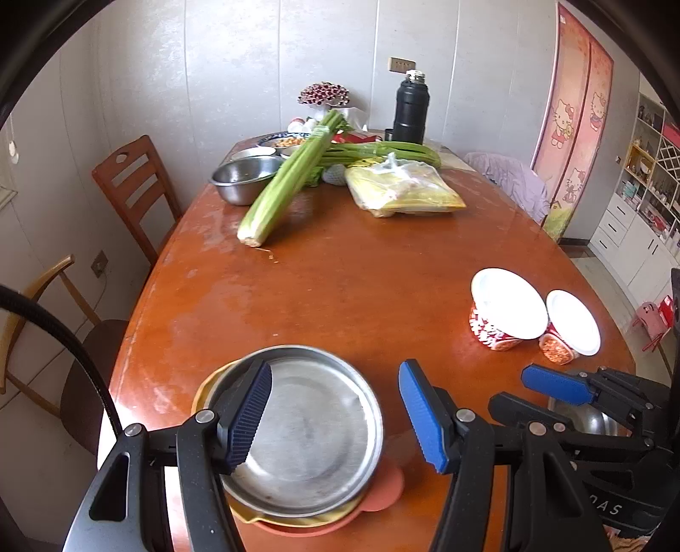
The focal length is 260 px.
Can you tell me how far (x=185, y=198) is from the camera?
1.072 metres

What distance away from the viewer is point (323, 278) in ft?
1.126

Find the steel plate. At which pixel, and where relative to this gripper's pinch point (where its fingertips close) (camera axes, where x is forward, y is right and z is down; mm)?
[306,429], offset (55, -24, 70)

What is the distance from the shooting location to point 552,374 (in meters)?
0.125

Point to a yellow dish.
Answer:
(255,516)

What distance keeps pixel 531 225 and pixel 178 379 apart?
754mm

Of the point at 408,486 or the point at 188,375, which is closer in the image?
the point at 408,486

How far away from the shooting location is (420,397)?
91mm

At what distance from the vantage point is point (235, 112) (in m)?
0.833

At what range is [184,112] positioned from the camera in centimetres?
76.1

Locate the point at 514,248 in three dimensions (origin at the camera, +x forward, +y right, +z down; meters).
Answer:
(0.422, 0.350, -0.096)

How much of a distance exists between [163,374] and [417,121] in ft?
2.741

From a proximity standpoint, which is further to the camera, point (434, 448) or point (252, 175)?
point (252, 175)

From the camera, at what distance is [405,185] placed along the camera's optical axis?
42.3 centimetres

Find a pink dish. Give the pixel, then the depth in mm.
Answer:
(383, 488), 155 mm

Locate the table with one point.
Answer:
(340, 276)

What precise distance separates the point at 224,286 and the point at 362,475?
0.926 feet

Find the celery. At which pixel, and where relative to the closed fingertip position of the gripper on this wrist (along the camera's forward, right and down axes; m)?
[289, 178], offset (0.253, -0.076, -0.224)

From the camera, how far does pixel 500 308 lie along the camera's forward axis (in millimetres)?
307

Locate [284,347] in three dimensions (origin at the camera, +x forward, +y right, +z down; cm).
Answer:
(20.7, -4.3, 4.2)

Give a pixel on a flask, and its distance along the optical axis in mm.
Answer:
[410,108], 590 mm

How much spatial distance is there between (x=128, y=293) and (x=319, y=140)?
117.5 cm

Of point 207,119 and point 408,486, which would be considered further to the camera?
point 207,119
